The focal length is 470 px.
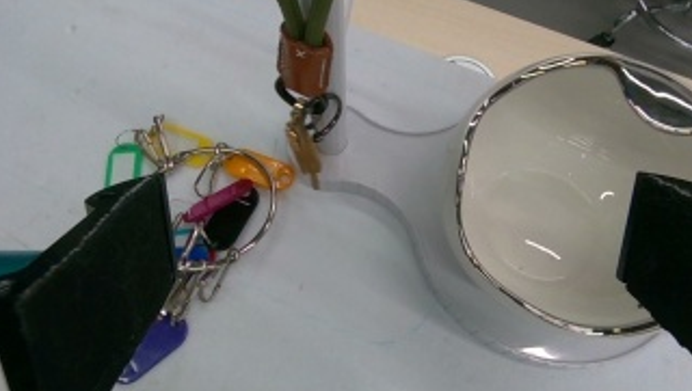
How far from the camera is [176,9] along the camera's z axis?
356 mm

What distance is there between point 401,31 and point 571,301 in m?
0.222

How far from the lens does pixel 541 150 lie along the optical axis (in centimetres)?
26.4

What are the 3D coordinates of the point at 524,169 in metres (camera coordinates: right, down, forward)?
(0.103, -0.015, 0.271)

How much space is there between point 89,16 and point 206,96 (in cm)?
12.3

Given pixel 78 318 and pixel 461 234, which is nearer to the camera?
pixel 78 318

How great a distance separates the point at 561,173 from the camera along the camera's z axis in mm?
273

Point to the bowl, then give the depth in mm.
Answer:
(559, 206), 280 mm

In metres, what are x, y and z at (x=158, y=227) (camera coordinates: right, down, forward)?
(-0.034, 0.006, 0.085)

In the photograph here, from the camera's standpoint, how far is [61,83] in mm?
332

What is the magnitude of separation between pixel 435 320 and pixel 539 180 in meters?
0.103

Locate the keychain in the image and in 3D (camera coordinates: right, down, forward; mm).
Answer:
(305, 52), at (-15, -55, 178)

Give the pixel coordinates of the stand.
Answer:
(375,178)

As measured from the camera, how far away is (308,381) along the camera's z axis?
266mm

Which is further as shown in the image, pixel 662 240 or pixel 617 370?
pixel 617 370

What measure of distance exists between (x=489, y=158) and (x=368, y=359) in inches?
5.16

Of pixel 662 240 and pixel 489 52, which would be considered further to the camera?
pixel 489 52

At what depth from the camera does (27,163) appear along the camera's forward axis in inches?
12.20

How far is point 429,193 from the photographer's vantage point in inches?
11.48

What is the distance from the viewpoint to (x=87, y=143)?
315 millimetres
